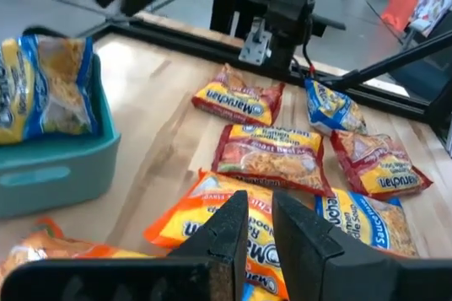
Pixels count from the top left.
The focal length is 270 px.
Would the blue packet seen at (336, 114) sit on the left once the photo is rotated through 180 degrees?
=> yes
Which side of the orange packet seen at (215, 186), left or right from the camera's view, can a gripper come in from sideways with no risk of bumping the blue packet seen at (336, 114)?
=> left
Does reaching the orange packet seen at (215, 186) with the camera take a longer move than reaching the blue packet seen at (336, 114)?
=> no
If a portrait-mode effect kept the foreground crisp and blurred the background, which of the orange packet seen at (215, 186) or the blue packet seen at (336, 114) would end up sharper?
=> the orange packet
